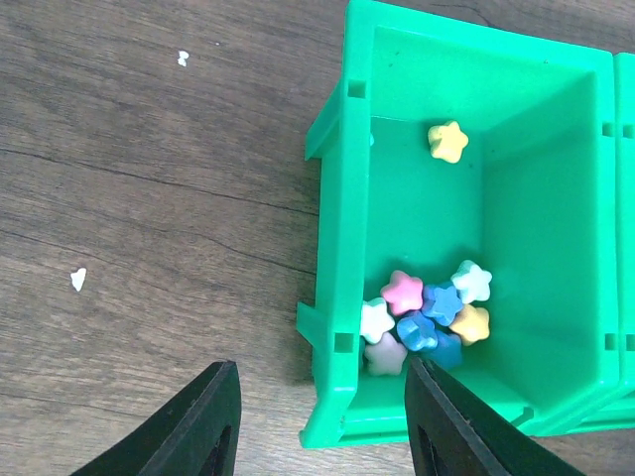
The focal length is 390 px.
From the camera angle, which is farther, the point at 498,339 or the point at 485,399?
the point at 498,339

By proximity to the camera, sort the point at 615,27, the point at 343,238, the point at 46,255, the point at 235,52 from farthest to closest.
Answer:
the point at 615,27
the point at 235,52
the point at 46,255
the point at 343,238

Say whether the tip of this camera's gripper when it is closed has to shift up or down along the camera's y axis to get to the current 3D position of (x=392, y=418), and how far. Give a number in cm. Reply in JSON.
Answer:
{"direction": "down", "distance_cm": 4.3}

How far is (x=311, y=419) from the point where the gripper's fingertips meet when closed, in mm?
69

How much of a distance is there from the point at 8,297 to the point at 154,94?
118 millimetres

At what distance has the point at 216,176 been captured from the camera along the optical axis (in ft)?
0.66

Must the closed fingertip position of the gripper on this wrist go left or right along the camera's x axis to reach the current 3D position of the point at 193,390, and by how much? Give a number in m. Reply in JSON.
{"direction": "left", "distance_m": 0.025}

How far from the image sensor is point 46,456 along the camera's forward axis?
0.18 meters

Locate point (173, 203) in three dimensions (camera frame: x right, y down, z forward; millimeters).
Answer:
(-75, -19, 196)

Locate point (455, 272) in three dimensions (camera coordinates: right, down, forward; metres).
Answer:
(0.078, 0.018, 0.224)

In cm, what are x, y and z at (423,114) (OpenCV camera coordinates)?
(5.6, -7.0, 21.5)

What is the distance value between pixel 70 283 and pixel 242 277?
3.17 inches

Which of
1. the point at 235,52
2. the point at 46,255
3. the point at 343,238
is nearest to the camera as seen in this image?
the point at 343,238

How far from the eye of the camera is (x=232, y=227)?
202 mm

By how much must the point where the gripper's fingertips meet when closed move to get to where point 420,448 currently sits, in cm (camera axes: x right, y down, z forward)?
(2.1, 1.0, -1.1)

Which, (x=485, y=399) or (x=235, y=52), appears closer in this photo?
(x=485, y=399)

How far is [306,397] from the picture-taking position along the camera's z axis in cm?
20.5

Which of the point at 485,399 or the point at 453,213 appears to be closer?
the point at 485,399

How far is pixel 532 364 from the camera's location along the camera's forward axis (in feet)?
0.61

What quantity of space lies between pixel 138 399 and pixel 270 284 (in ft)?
0.28

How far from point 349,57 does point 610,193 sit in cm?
12.2

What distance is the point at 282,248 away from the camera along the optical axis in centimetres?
20.8

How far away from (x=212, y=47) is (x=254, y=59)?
2.3 centimetres

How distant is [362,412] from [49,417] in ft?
0.47

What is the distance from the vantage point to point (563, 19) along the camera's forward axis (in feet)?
0.86

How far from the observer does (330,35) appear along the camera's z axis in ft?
0.73

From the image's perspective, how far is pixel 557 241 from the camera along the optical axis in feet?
0.58
